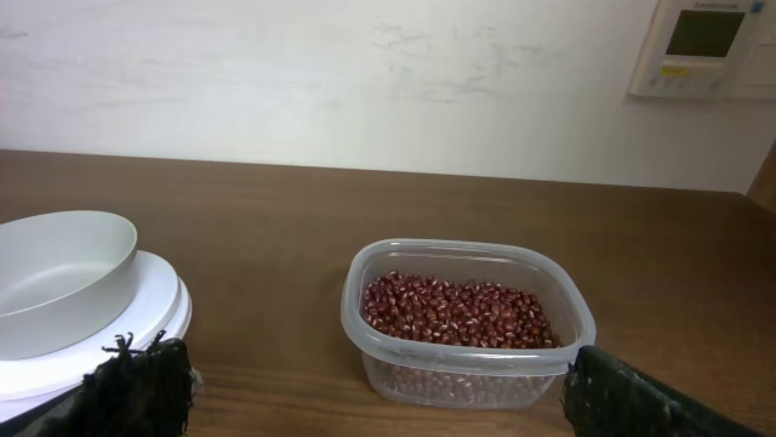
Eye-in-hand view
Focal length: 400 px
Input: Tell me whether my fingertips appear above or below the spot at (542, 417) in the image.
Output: Above.
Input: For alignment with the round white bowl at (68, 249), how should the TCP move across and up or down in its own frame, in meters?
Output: Left by 0.251 m, down by 0.079 m.
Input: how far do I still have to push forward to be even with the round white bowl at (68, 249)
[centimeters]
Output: 19.6 cm.
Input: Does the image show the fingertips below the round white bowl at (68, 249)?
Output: Yes.
